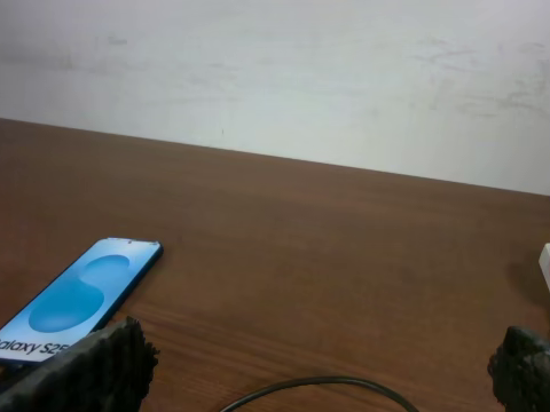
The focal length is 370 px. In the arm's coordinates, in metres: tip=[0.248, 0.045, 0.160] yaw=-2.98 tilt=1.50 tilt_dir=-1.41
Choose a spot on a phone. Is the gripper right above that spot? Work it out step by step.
Phone: at (80, 299)
Going straight down, the gripper lands: below the image
Error right in the image ≈ -0.213 m
Error up in the image ≈ 0.181 m
Image right, in the arm's axes = (cos(yaw), sin(yaw)) = (cos(-2.98), sin(-2.98)) = (-0.987, -0.161)
Image up, in the arm's axes = (-sin(yaw), cos(yaw)) = (0.161, -0.987)
Move = error right * image right + error up * image up = -0.213 * (-0.987, -0.161) + 0.181 * (0.161, -0.987) = (0.239, -0.144) m
New position = tip + move = (0.248, 0.045) + (0.239, -0.144) = (0.487, -0.099) m
Distance to move = sqrt(0.239^2 + (-0.144)^2) = 0.279 m
Lined up (within 0.02 m)? 0.279 >= 0.02, so no
